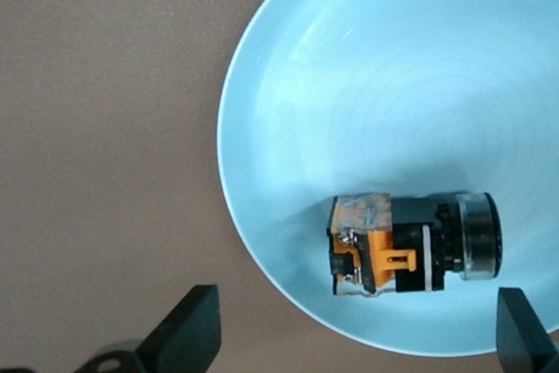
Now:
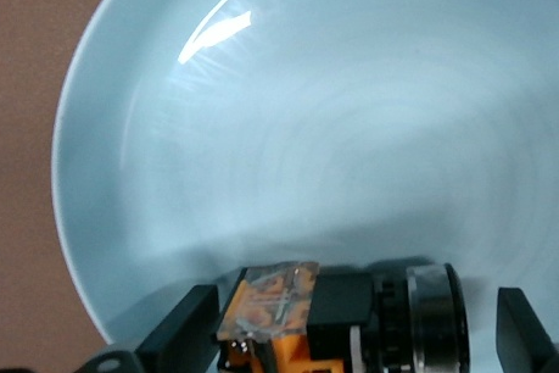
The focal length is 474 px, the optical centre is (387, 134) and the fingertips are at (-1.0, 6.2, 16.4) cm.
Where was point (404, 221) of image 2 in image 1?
[453, 163]
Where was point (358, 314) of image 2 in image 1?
[427, 218]
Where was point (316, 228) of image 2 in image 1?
[388, 168]
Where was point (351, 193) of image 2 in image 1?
[415, 142]
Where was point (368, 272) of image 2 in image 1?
[427, 198]
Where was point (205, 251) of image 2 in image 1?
[306, 184]
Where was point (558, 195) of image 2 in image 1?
out of view
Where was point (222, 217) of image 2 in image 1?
[320, 158]
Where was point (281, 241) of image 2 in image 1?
[362, 177]
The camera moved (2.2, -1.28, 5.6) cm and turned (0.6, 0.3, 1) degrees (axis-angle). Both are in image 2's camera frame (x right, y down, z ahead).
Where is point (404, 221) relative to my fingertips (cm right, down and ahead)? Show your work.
In image 1: (453, 163)
Lens distortion: small
With the camera's turn undone = (453, 163) rotated by (-0.6, -0.3, -1) degrees = (451, 167)
Parallax in y = 167 - 221 = -54 px
Pixels from centre = 167 - 134 = 33 px
Depth = (focal length × move down - pixels from centre × move ahead) / parallax = (474 × (-1.28) - 33 × 5.6) / (-54) = (-606.72 - 184.8) / (-54) = -791.52 / (-54) = 14.7 cm
Right of the camera = (x - centre x) × depth / focal length = (404 - 387) × 14.7 / 474 = 0.5 cm
Down from the camera = (y - centre y) × depth / focal length = (221 - 134) × 14.7 / 474 = 2.7 cm
From the fingertips = (right, down, depth) - fingertips = (0.5, 2.7, 14.7) - (-1.0, 6.2, 16.4) = (1.5, -3.5, -1.7) cm
Would the fingertips close on that exact spot? no
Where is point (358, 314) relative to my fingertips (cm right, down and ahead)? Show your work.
In image 1: (427, 218)
Lens distortion: small
With the camera's turn undone = (427, 218) rotated by (-0.6, -0.3, -1) degrees = (426, 222)
Parallax in y = 222 - 314 = -92 px
Pixels from centre = 222 - 134 = 88 px
Depth = (focal length × move down - pixels from centre × move ahead) / parallax = (474 × (-1.28) - 88 × 5.6) / (-92) = (-606.72 - 492.8) / (-92) = -1099.52 / (-92) = 12.0 cm
Right of the camera = (x - centre x) × depth / focal length = (358 - 387) × 12.0 / 474 = -0.7 cm
Down from the camera = (y - centre y) × depth / focal length = (314 - 134) × 12.0 / 474 = 4.6 cm
From the fingertips = (right, down, depth) - fingertips = (-0.7, 4.6, 12.0) - (-1.0, 6.2, 16.4) = (0.3, -1.6, -4.4) cm
Would the fingertips close on that exact spot? no
